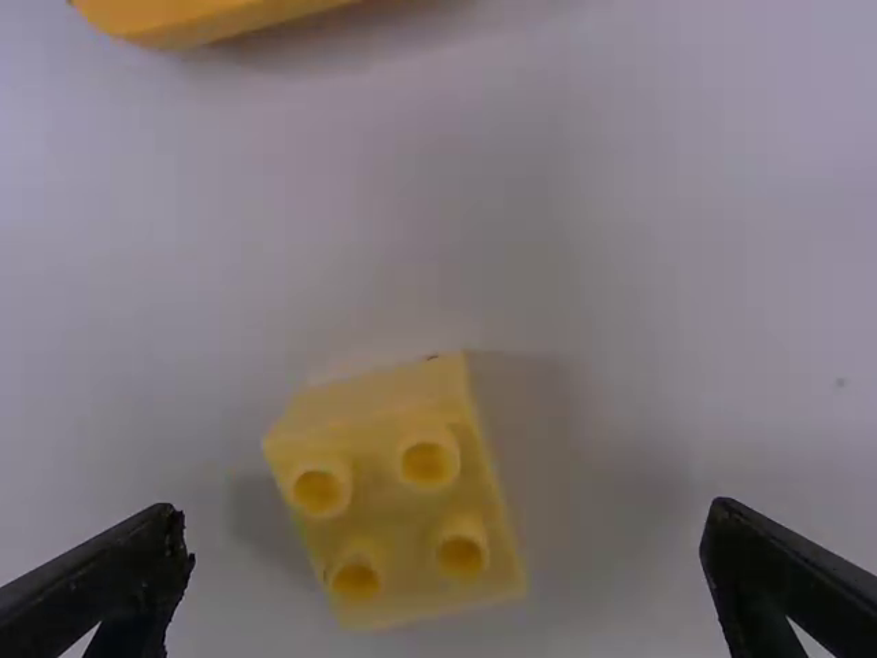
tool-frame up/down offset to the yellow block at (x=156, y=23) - 8 centimeters up
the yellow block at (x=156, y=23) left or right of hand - Left
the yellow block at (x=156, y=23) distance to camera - 6 centimeters
